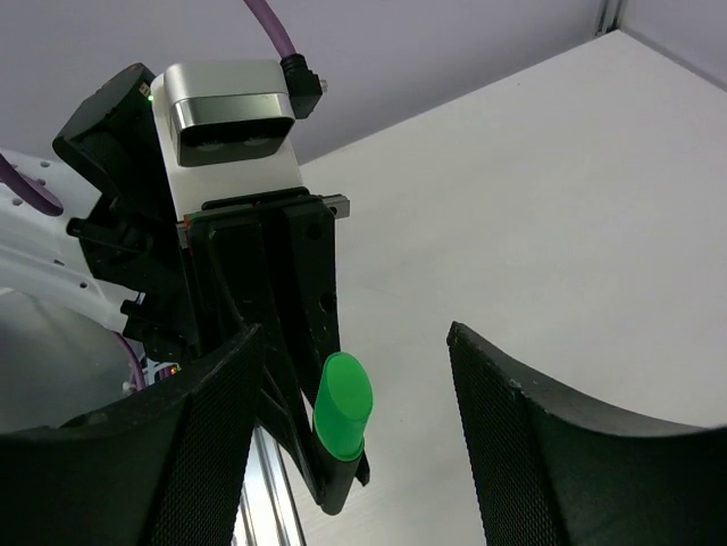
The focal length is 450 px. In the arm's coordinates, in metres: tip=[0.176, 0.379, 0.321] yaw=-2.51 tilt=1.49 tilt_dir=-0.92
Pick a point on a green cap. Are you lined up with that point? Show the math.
Green cap: at (344, 403)
Spot straight below the gripper: (425, 496)
Error right in the picture ~ -0.006 m
Error up in the picture ~ -0.019 m, ignoring height (the point only appears above the landing spot because of the viewpoint)
Picture right, in the arm's axes = (cos(yaw), sin(yaw)) = (cos(-2.51), sin(-2.51)) = (-0.807, -0.590)
Picture up, in the arm's axes = (-sin(yaw), cos(yaw)) = (0.590, -0.807)
Move = error right * picture right + error up * picture up = -0.006 * (-0.807, -0.590) + (-0.019) * (0.590, -0.807) = (-0.006, 0.019) m
New position = tip + move = (0.176, 0.379) + (-0.006, 0.019) = (0.170, 0.398) m
Distance to move = sqrt((-0.006)**2 + 0.019**2) = 0.01992 m
Lined up (within 0.02 m)? 0.01992 < 0.02, so yes
